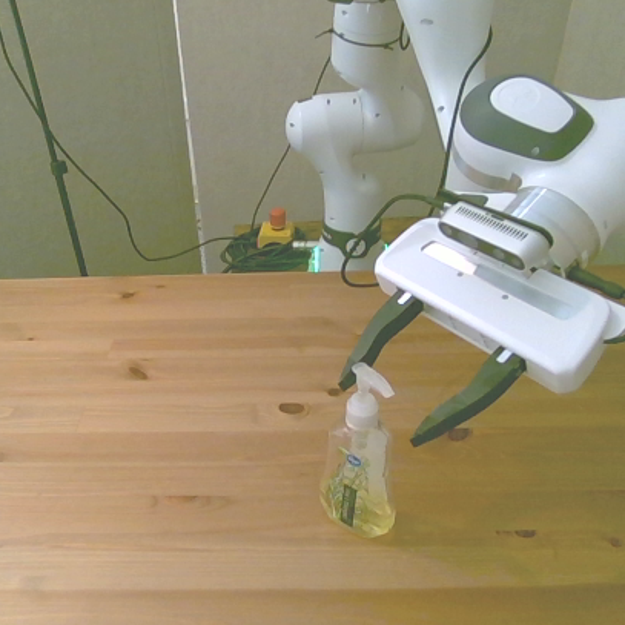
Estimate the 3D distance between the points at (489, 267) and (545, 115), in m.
0.13
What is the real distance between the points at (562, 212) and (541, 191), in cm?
2.7
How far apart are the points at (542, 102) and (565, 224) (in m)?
0.11
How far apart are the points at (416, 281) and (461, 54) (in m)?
0.30
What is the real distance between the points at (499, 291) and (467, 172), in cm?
13.5
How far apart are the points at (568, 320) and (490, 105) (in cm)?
20.0
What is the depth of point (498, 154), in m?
0.51
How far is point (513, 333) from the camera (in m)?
0.45
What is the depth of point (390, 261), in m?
0.55
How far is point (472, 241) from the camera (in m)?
0.51
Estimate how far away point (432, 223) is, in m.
0.54
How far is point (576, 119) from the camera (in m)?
0.49
